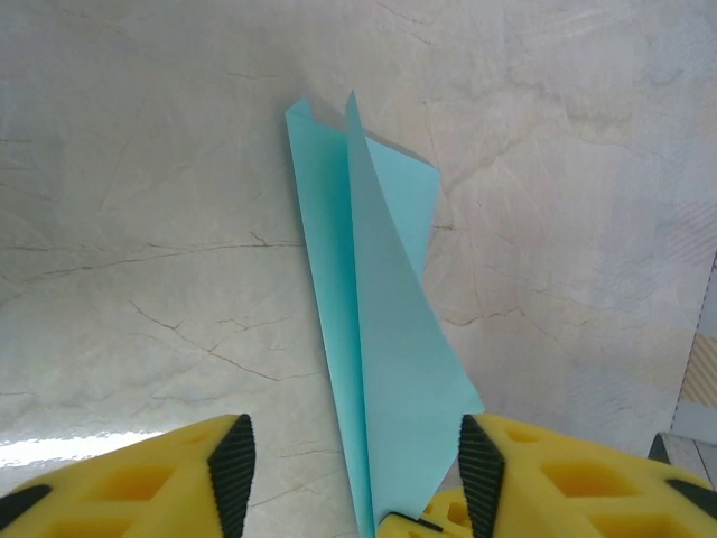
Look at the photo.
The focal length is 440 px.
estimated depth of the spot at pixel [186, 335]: 5.4 inches
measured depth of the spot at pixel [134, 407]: 5.2 inches
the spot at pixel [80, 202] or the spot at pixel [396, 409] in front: The spot at pixel [80, 202]
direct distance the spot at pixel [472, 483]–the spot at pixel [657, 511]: 1.4 inches
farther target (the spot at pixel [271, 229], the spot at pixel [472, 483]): The spot at pixel [271, 229]
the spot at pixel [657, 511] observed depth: 2.2 inches
